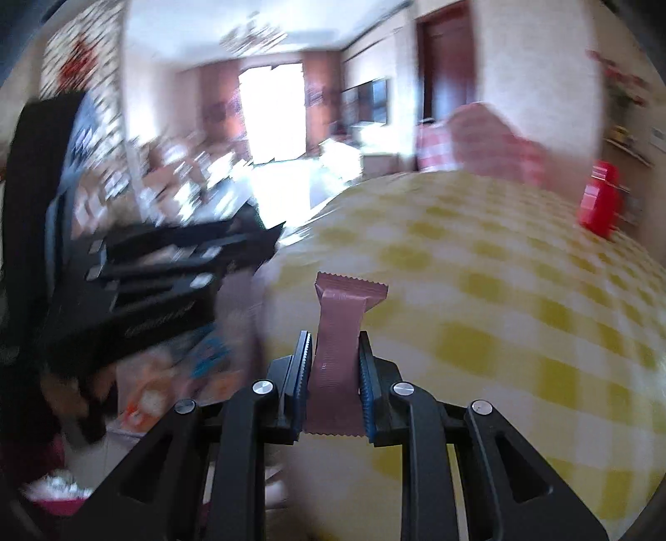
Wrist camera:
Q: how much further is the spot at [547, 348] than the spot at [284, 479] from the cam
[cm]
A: ~6.8 cm
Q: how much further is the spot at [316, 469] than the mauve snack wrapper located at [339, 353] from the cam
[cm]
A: ~3.5 cm
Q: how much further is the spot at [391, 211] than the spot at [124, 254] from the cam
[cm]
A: ~37.7 cm
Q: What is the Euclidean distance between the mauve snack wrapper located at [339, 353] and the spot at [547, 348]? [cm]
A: ~25.8 cm
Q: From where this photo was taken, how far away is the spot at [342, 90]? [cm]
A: ~427.1 cm
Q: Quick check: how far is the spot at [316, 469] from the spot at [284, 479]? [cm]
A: ~2.4 cm
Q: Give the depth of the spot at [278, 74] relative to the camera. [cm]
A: ~386.4 cm
